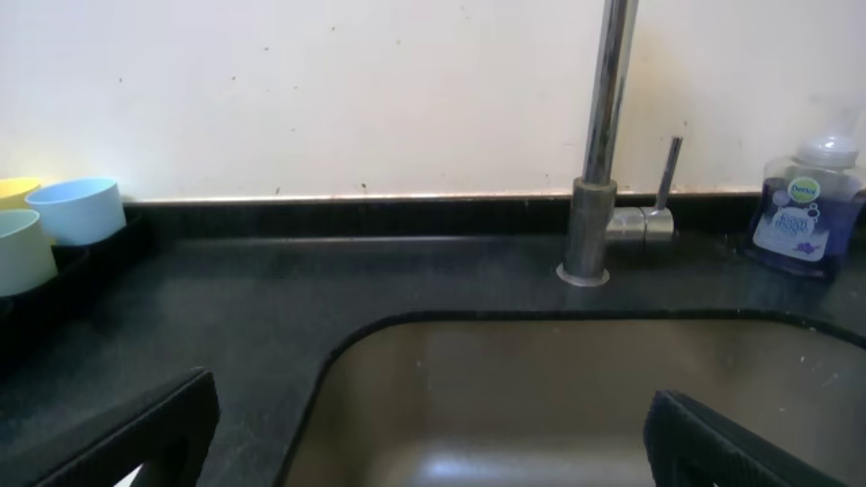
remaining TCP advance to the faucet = 26.9 centimeters
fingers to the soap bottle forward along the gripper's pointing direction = 28.9 centimeters
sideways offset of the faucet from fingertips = 13.6 centimeters to the right
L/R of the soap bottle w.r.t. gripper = right
